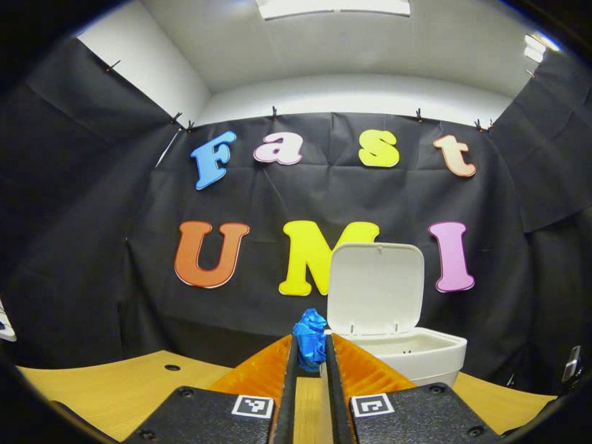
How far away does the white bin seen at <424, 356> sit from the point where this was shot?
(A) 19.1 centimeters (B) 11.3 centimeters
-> A
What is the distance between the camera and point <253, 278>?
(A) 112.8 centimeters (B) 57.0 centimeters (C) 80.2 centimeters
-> C
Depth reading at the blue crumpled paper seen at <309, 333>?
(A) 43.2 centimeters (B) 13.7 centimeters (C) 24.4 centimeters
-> B
